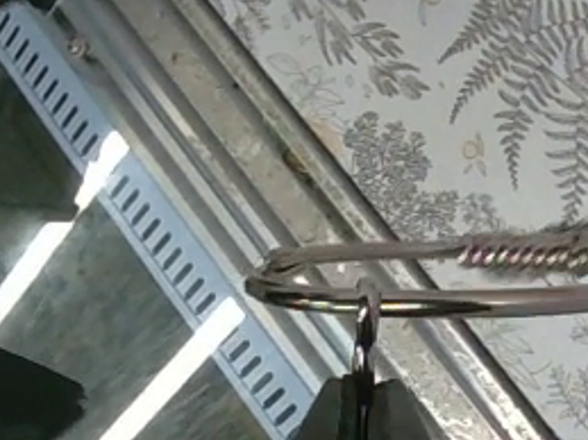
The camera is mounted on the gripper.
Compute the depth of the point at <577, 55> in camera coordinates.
379 millimetres
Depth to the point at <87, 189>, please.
542 millimetres
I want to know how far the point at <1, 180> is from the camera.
583 millimetres
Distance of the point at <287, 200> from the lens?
467 millimetres
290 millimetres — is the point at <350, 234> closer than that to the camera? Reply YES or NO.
NO
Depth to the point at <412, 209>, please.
428 millimetres
